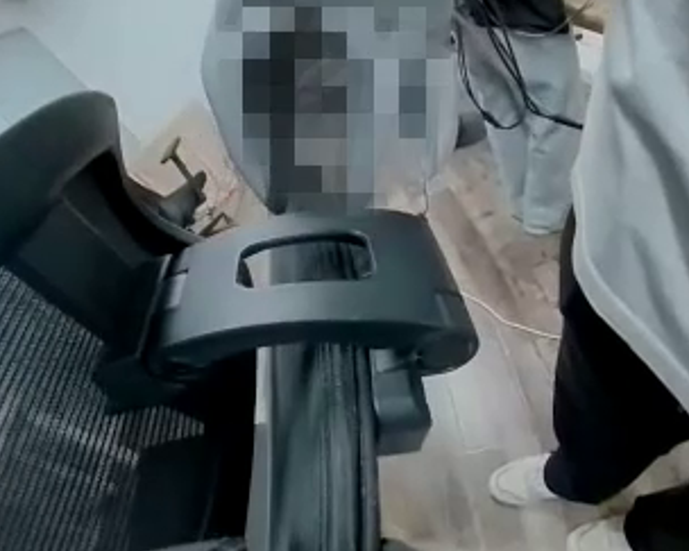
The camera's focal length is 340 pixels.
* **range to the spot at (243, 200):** 2.69 m
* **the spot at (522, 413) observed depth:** 0.82 m
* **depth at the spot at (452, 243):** 1.36 m
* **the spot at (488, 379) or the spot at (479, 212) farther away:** the spot at (479, 212)
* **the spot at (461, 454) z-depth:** 0.80 m
